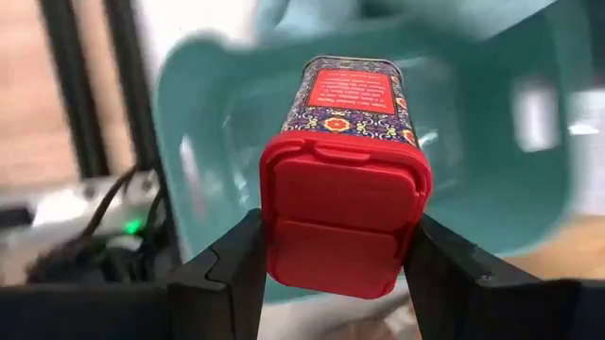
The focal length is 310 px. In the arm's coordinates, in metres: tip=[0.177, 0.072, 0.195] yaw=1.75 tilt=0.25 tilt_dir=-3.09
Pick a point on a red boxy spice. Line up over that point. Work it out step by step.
Red boxy spice: pixel (342, 161)
Where the gripper would land: (332, 225)
Error right in the picture ≈ -0.002 m
Error up in the picture ≈ 0.025 m
Picture right, in the arm's axes = (cos(yaw), sin(yaw)) = (cos(1.75), sin(1.75)) = (-0.178, 0.984)
Picture up, in the arm's axes = (-sin(yaw), cos(yaw)) = (-0.984, -0.178)
Move = error right × picture right + error up × picture up = -0.002 × (-0.178, 0.984) + 0.025 × (-0.984, -0.178) = (-0.024, -0.006) m
New position = tip + move = (0.177, 0.072) + (-0.024, -0.006) = (0.153, 0.066) m
Length of the move = √((-0.024)² + (-0.006)²) = 0.025 m
Already lined up (within 0.02 m)? 0.025 ≥ 0.02, so no
